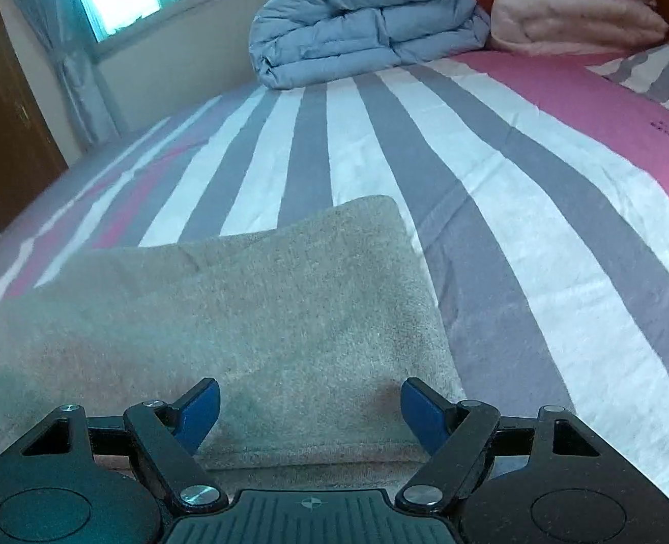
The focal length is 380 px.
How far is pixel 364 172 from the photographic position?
1.058 ft

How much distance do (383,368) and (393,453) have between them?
35 millimetres

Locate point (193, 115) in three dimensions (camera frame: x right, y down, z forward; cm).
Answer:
(-37.9, -43.5, 92.3)

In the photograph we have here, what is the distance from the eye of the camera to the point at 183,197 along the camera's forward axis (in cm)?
40.7

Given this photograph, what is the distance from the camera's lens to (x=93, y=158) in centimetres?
102.7

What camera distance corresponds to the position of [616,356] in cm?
13.2

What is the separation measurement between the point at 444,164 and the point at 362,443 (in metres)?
0.248

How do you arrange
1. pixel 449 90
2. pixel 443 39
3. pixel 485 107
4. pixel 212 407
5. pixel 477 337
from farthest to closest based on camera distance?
pixel 443 39 > pixel 449 90 > pixel 485 107 > pixel 477 337 > pixel 212 407

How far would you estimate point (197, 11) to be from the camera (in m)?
1.282

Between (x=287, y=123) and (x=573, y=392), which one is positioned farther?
(x=287, y=123)

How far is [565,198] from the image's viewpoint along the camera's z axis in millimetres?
226

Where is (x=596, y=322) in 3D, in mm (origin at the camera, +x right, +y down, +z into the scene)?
(126, 22, 148)

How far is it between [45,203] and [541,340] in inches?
42.65

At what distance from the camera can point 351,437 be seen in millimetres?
125

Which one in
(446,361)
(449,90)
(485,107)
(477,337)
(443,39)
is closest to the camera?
(446,361)

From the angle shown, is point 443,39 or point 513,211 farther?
point 443,39

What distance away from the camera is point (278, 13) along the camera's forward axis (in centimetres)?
66.8

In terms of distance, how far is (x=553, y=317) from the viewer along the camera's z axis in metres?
0.159

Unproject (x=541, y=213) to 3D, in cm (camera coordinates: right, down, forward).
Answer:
(13.5, -3.9, 21.9)

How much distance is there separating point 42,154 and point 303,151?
6.477 ft

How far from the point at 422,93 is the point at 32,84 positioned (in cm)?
202.2

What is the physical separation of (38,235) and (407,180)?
66.6 centimetres
